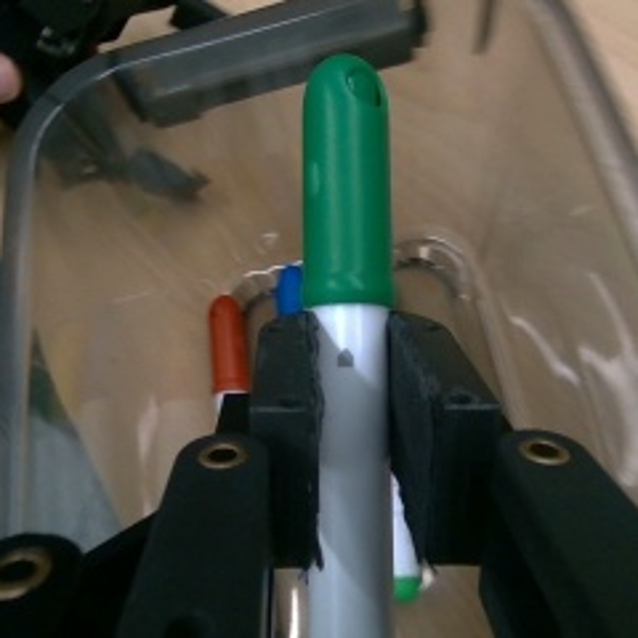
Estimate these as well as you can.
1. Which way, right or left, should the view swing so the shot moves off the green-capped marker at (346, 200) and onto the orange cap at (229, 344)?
left
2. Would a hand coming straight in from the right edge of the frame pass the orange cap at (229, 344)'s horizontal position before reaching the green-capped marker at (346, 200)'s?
no
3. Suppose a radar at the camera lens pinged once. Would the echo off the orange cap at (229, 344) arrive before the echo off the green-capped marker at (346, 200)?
no
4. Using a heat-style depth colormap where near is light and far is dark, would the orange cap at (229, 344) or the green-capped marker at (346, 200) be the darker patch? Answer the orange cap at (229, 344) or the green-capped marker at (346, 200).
the orange cap
